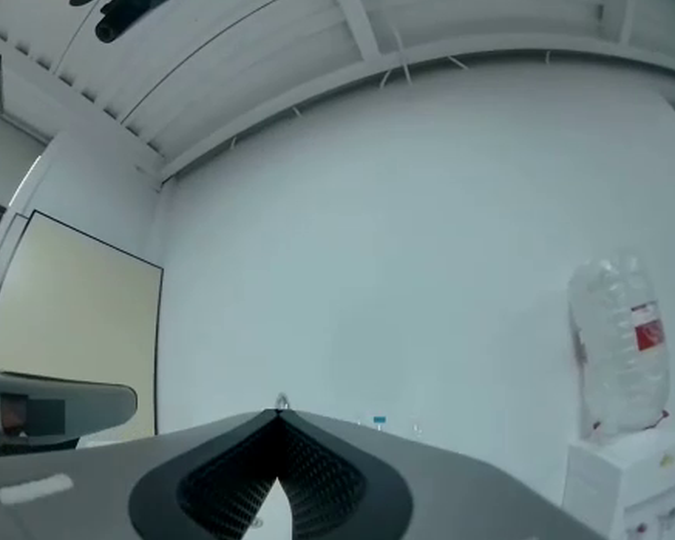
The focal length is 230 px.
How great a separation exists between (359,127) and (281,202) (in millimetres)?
594

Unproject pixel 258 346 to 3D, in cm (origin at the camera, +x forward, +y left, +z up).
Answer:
(86.1, 31.1, -30.6)

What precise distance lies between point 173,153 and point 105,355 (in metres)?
1.759

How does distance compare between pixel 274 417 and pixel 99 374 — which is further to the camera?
pixel 99 374

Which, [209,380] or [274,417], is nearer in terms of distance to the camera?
[274,417]

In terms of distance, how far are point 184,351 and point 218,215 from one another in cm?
82.7

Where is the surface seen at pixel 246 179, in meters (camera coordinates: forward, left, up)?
(1.349, 0.542, 0.577)

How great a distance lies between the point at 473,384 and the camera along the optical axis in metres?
0.610

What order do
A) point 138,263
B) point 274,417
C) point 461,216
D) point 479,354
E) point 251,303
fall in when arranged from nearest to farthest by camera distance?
point 274,417 → point 479,354 → point 461,216 → point 251,303 → point 138,263

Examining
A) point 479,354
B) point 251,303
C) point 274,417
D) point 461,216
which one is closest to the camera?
point 274,417

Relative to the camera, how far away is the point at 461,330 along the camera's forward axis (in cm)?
68.6

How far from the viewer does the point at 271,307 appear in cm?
91.9

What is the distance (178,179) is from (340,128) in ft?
4.900

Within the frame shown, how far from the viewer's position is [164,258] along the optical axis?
1.334 meters

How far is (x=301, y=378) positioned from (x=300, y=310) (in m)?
0.256

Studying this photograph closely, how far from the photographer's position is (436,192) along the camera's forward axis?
909mm

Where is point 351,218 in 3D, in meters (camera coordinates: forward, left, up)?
(0.978, -0.060, 0.213)

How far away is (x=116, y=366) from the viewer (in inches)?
30.93

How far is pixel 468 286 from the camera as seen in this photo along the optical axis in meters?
0.734

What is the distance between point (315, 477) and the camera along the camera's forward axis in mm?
67

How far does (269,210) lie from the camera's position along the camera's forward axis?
3.802 feet

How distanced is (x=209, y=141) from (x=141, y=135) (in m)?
0.692

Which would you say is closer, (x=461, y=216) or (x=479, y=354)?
(x=479, y=354)
